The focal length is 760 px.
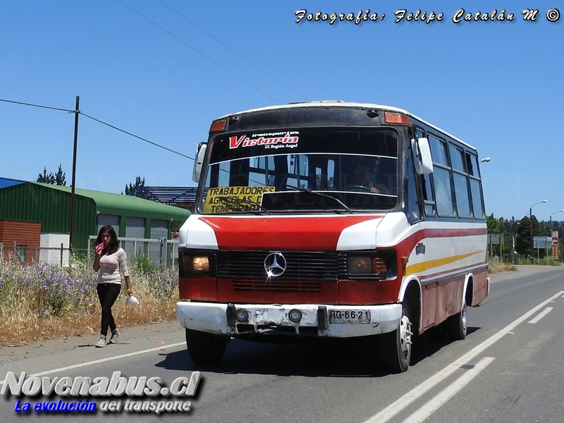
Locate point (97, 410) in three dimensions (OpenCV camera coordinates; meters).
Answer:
(-1.53, 1.65, 6.34)

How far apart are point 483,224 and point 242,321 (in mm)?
6833

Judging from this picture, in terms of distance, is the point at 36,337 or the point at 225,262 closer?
the point at 225,262

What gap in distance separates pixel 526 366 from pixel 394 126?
3284 millimetres

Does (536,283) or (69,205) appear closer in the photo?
(536,283)

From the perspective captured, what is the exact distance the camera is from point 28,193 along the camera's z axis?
47.0 metres

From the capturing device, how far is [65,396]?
6828mm

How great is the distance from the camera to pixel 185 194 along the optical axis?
6650 cm

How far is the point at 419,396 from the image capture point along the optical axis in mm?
7020

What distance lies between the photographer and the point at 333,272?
25.1 ft

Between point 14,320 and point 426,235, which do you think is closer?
point 426,235

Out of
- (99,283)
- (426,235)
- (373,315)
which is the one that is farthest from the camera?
(99,283)

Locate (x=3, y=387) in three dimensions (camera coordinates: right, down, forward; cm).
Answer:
(-263, 167, 724)

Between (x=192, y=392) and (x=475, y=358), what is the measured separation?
4190 millimetres

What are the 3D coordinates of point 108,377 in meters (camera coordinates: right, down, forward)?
(-1.78, 1.70, 7.82)

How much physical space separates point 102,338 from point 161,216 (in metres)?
41.2

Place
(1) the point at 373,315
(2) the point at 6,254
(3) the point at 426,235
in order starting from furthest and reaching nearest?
(2) the point at 6,254
(3) the point at 426,235
(1) the point at 373,315

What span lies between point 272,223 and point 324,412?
2310 mm

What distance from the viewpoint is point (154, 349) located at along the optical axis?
10141mm

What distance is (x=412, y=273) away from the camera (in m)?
8.20

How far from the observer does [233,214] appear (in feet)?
27.7

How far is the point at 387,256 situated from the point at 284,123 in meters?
2.15

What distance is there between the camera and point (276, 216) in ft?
26.7
